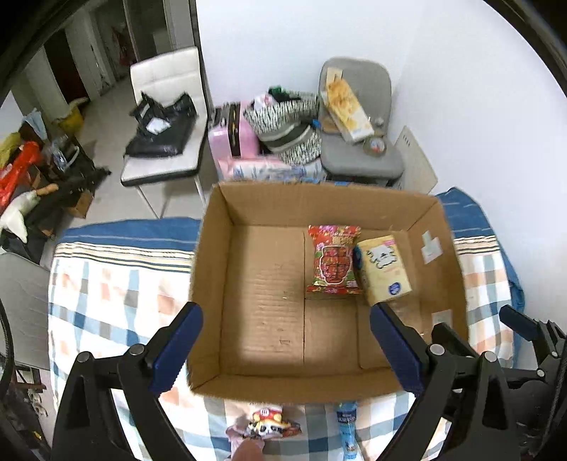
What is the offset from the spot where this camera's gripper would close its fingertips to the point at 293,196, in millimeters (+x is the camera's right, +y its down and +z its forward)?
(10, -94, 152)

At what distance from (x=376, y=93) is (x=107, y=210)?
6.018ft

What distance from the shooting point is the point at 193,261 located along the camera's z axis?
0.215 metres

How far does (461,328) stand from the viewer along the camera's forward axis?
0.195m

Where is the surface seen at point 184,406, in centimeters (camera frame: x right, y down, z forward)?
(-14.4, 23.5, 21.7)

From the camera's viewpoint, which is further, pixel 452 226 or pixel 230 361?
pixel 452 226

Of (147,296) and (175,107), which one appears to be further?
(175,107)

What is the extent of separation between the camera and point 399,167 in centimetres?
84.7

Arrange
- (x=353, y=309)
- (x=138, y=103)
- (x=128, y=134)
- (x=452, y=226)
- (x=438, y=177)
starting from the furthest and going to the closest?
1. (x=128, y=134)
2. (x=138, y=103)
3. (x=438, y=177)
4. (x=452, y=226)
5. (x=353, y=309)

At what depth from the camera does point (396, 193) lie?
0.267 metres

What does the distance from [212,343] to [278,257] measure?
0.512ft

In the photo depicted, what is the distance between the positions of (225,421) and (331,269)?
0.884ft

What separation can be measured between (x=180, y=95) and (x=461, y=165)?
3.985 feet

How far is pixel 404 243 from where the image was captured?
34.2cm

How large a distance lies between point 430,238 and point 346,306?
0.169 m

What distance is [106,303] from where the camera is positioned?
0.888 feet

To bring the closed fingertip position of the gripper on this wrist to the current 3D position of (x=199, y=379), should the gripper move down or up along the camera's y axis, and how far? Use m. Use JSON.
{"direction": "down", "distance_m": 0.111}

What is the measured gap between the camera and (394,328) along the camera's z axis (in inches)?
3.19

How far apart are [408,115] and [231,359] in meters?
1.104

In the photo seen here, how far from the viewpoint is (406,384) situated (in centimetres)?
6.2

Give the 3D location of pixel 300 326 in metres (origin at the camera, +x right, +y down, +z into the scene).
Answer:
(0.020, 0.117, 0.285)

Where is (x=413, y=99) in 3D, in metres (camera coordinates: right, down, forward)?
(0.568, -0.635, 0.695)

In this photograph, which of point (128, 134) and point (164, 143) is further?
point (128, 134)

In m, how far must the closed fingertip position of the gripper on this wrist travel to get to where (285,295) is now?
0.178

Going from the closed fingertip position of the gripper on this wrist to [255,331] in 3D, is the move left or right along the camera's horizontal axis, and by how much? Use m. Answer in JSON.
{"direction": "left", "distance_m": 0.043}

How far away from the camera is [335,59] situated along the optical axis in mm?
704

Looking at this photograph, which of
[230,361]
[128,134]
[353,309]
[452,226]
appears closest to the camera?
[230,361]
